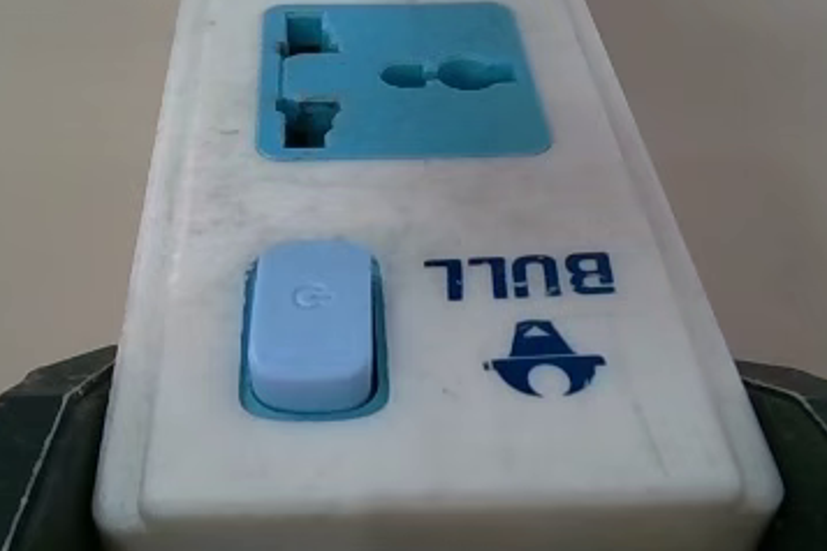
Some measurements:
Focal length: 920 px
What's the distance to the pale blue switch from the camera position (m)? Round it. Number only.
0.08

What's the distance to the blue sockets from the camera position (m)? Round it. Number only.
0.11

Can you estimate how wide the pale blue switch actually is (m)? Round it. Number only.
0.01

